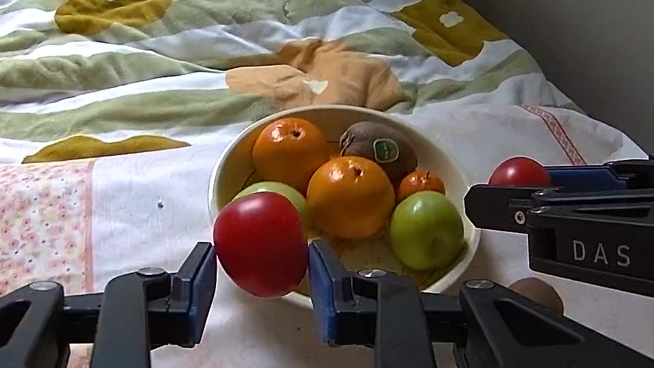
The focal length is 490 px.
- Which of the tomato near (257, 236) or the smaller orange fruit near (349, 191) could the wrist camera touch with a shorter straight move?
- the tomato
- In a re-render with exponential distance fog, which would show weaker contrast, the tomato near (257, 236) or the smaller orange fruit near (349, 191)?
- the smaller orange fruit
